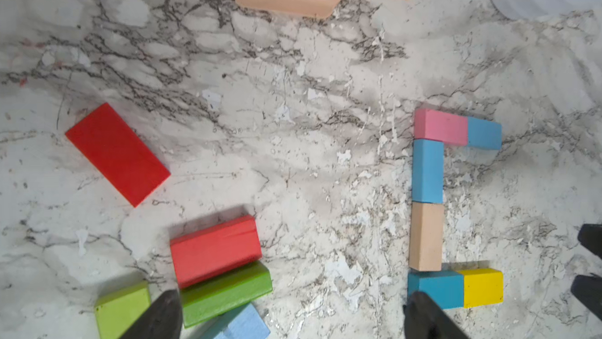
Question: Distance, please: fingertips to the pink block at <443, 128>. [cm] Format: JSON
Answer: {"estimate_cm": 27.2}

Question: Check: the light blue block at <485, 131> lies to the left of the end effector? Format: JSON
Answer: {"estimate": false}

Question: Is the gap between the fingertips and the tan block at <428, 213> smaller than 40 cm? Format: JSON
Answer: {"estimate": true}

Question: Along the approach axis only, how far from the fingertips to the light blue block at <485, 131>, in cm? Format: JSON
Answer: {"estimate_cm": 23.7}

